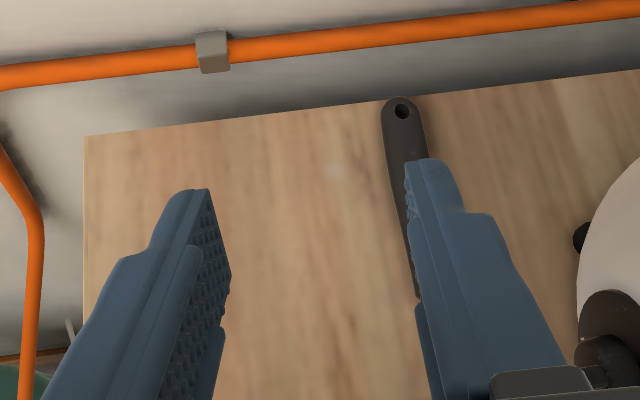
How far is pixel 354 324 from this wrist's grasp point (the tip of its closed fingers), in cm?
16.9

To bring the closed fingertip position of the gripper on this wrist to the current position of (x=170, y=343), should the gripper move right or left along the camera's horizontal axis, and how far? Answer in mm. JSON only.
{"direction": "left", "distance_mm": 24}

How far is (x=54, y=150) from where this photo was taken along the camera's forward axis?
43.7 centimetres

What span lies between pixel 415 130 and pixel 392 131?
1.3cm

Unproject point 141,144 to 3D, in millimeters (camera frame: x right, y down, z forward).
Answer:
(-106, -33, 348)

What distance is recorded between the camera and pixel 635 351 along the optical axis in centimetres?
23.9

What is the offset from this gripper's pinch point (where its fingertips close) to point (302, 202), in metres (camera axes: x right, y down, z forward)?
(-0.008, -0.004, 0.183)

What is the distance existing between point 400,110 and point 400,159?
0.038 m

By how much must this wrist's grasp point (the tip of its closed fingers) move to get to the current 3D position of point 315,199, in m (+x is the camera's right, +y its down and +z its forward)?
(-0.001, -0.006, 0.183)

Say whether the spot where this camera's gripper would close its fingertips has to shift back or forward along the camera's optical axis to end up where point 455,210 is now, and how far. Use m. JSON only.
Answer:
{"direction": "back", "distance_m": 0.034}

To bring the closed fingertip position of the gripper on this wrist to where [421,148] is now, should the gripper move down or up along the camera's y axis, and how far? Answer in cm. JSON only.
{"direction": "up", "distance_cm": 3.5}

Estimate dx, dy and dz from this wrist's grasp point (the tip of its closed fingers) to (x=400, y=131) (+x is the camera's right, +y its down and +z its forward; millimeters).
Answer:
(48, -45, 183)

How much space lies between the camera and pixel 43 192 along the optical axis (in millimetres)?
498

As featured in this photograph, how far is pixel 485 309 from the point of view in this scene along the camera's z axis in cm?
9.1

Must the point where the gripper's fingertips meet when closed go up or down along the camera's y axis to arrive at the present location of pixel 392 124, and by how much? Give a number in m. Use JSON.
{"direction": "up", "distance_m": 0.049}

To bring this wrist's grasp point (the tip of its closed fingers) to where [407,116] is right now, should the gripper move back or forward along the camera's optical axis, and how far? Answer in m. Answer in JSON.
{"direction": "forward", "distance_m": 0.197}

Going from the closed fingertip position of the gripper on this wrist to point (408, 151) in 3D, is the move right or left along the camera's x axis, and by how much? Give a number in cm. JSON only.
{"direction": "right", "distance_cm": 5.2}

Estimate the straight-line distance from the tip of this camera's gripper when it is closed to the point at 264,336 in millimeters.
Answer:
169

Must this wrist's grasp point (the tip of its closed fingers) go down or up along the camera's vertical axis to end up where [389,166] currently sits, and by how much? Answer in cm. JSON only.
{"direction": "up", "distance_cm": 2.5}
